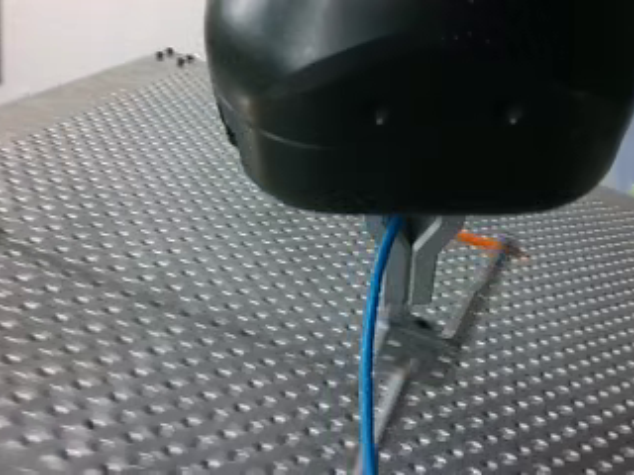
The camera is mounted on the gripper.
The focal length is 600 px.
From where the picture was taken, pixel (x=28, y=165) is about 20.0 in away.
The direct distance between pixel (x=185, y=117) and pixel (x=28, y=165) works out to 8.0 in.
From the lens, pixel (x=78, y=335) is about 13.8 in away.
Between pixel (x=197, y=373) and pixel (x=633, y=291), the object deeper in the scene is pixel (x=633, y=291).
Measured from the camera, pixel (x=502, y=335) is 17.5 in away.
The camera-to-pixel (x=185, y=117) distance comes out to 26.6 in.
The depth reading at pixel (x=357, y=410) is 13.5 in.
